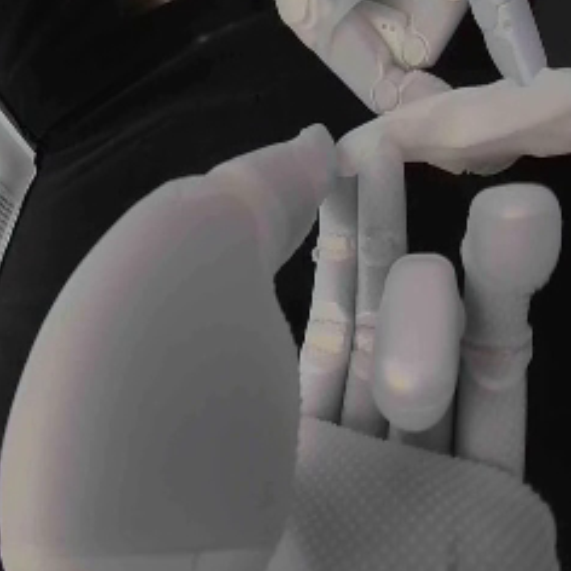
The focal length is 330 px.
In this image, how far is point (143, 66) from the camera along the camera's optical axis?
105.9 cm

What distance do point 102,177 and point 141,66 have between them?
1.310ft

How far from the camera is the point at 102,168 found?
0.971 meters

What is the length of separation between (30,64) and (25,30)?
0.131 meters

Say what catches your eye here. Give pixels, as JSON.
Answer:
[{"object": "sheet face mask", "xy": [499, 119]}]

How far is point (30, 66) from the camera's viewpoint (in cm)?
92.1

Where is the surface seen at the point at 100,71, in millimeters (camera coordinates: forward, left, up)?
(1031, 708, 658)

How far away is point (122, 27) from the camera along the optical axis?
923 millimetres

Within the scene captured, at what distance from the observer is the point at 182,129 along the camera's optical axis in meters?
0.881

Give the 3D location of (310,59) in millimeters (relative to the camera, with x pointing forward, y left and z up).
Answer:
(806, -73, 490)

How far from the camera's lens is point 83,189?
3.192 feet

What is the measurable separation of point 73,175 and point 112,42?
1.379ft

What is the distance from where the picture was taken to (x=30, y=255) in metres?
0.974

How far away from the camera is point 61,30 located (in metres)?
0.855

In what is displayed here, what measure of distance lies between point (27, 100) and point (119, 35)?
0.516 meters
